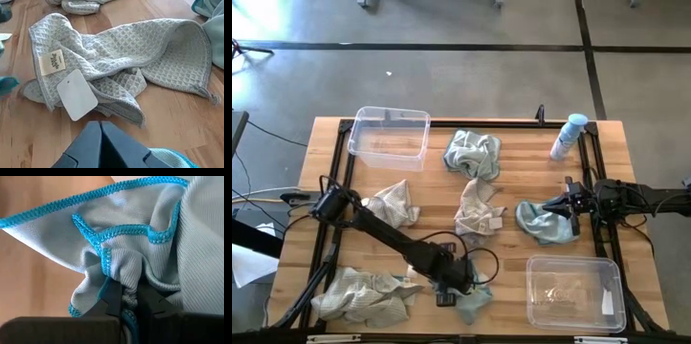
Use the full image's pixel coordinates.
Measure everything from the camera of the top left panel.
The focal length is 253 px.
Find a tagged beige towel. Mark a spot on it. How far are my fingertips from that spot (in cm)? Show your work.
Where the fingertips would meet: at (103, 132), depth: about 10.9 cm
Tagged beige towel: at (120, 57), depth: about 31.5 cm
Forward = object depth - fingertip depth = 31.5 - 10.9 = 20.6 cm
Right of the fingertips: about 4.2 cm
Down from the fingertips: about -5.8 cm
Distance = sqrt(forward^2 + right^2 + down^2) = sqrt(20.6^2 + 4.2^2 + (-5.8)^2) = 21.8 cm
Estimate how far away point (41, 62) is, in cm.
30.5
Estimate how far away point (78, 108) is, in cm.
26.8
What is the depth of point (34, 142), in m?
0.28
